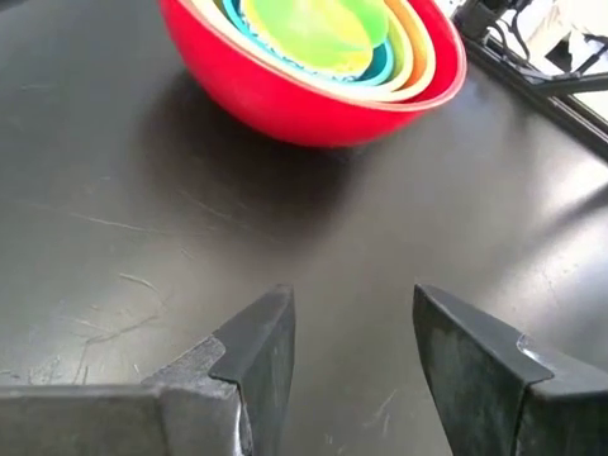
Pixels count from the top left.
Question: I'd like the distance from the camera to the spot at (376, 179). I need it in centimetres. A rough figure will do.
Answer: About 37 cm.

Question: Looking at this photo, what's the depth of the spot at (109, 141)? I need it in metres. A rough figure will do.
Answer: Its depth is about 0.28 m.

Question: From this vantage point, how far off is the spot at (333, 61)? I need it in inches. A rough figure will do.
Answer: It's roughly 12 in from the lens.

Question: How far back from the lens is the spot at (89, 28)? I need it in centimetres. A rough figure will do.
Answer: Roughly 33 cm from the viewpoint.

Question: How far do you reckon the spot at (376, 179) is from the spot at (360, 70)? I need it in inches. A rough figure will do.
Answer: About 4 in.

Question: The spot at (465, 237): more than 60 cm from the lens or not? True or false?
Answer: false

